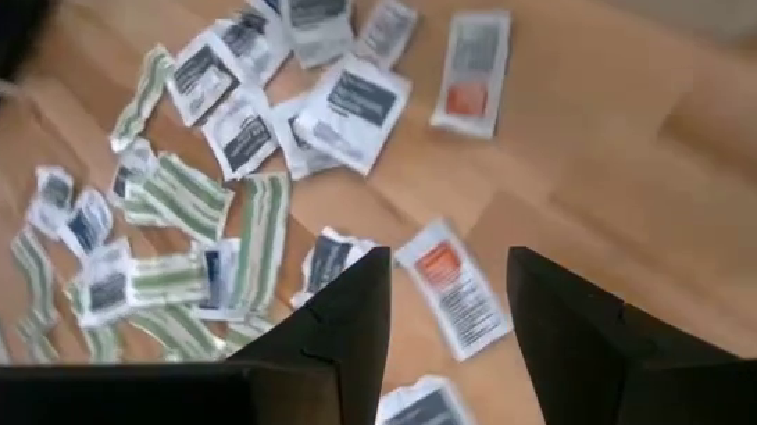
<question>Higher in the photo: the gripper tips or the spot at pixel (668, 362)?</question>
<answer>the gripper tips</answer>
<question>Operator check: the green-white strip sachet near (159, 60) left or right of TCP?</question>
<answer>left</answer>
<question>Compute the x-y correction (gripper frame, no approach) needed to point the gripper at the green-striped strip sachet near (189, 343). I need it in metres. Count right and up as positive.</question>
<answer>[-0.153, -0.138]</answer>
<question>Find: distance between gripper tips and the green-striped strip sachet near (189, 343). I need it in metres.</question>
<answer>0.246</answer>
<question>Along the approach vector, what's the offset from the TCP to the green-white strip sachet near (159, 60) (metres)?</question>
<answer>0.251</answer>
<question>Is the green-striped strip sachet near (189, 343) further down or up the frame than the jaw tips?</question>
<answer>down</answer>
